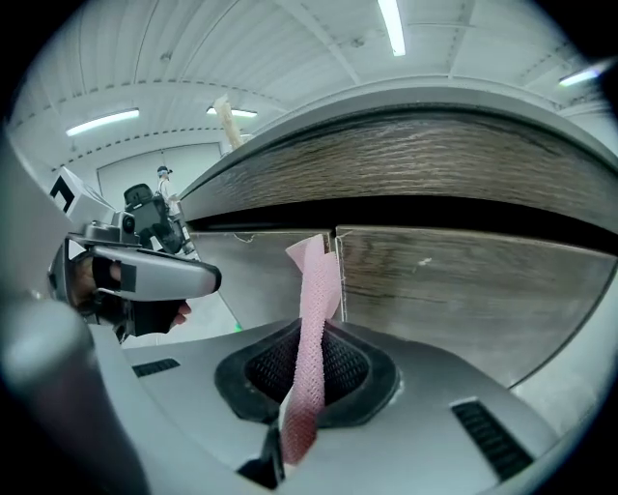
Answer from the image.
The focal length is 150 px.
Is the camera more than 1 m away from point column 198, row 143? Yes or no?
yes

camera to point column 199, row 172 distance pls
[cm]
323.8

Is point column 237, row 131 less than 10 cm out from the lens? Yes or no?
no

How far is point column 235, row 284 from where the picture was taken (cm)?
28.7

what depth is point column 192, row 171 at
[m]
3.082

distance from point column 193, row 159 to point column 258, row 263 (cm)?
482.2

